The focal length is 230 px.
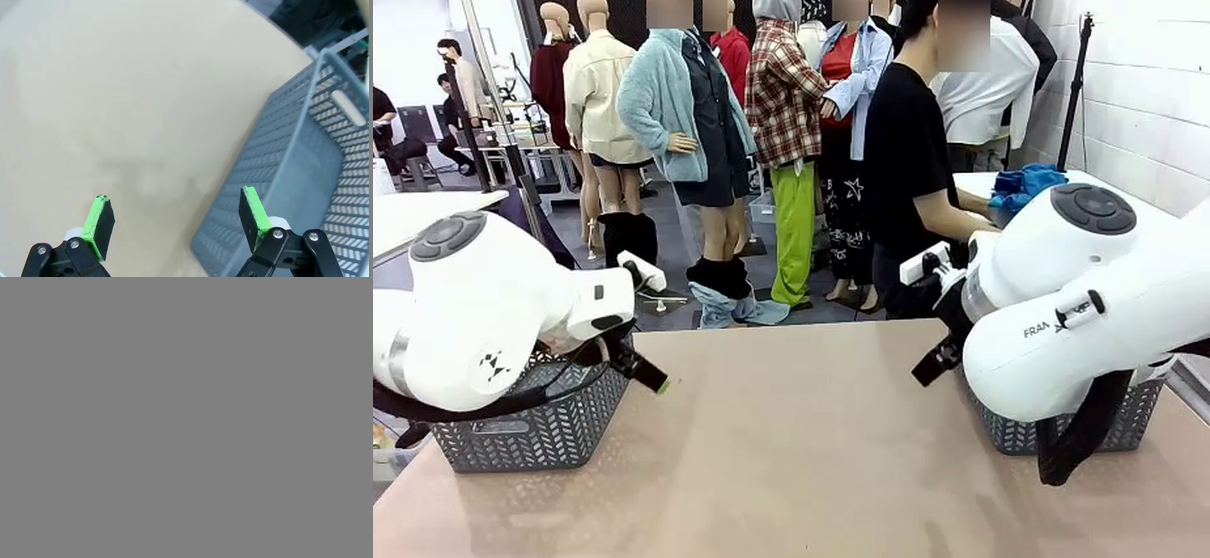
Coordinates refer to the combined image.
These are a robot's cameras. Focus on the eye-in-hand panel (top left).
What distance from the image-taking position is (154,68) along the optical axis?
11.69 inches

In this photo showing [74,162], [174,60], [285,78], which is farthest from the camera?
[285,78]

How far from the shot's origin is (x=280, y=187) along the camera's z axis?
0.31 metres

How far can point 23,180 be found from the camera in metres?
0.23

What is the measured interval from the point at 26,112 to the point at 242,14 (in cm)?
37.7

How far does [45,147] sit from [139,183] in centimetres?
12.8

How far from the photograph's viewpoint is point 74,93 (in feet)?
0.87

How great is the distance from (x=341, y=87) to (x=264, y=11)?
1662mm

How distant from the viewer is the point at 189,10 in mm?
327

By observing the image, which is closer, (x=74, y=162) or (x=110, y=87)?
(x=74, y=162)

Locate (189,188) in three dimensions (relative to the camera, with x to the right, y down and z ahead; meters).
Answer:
(0.007, 0.064, 0.283)

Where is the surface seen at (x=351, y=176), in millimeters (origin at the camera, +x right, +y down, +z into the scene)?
(299, 64, 323)

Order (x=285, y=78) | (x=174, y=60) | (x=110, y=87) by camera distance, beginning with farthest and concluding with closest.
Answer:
(x=285, y=78) → (x=174, y=60) → (x=110, y=87)

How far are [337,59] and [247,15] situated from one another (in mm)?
191

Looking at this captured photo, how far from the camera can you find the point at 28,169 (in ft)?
0.77

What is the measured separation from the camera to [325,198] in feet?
1.09

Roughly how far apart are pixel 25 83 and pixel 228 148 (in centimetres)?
29.6

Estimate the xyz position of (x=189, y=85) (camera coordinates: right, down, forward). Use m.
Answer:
(0.007, -0.072, 0.305)

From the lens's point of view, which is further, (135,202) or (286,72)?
(286,72)

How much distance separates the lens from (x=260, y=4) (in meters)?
1.56

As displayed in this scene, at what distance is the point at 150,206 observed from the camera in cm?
26.7

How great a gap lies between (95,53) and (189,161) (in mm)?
196

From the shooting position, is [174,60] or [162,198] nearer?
[162,198]
